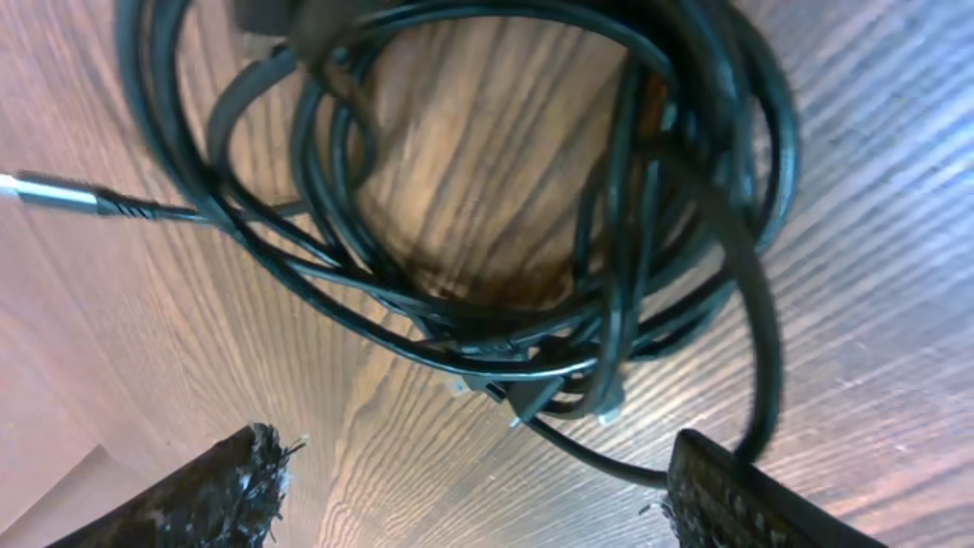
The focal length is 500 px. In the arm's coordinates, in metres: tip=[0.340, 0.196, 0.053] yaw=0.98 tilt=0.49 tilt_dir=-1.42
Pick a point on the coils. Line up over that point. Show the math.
Coils: at (502, 229)
Where the gripper would land: (567, 252)
Gap right in the picture ≈ -0.018 m
Gap up in the picture ≈ 0.002 m
Picture right, in the arm's axes = (cos(yaw), sin(yaw)) = (cos(0.98), sin(0.98)) = (0.557, 0.830)
Picture up, in the arm's axes = (-sin(yaw), cos(yaw)) = (-0.830, 0.557)
Move = gap right × picture right + gap up × picture up = -0.018 × (0.557, 0.830) + 0.002 × (-0.830, 0.557) = (-0.012, -0.014) m
Target = tip + move = (0.340, 0.196) + (-0.012, -0.014) = (0.328, 0.182) m
Length of the move = √((-0.012)² + (-0.014)²) = 0.018 m
Lined up to begin with (within 0.02 m)? 0.018 < 0.02, so yes
